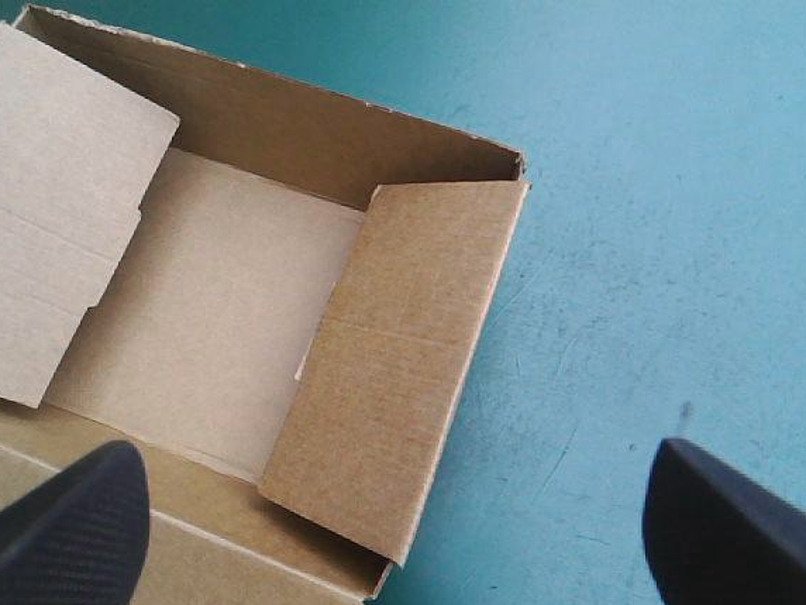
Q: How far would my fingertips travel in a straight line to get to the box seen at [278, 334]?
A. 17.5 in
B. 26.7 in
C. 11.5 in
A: C.
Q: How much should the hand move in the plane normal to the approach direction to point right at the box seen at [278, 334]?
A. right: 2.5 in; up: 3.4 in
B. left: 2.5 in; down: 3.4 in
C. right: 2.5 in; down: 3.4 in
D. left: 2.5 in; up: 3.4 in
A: B.
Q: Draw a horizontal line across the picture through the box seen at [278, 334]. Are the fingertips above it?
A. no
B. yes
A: A.
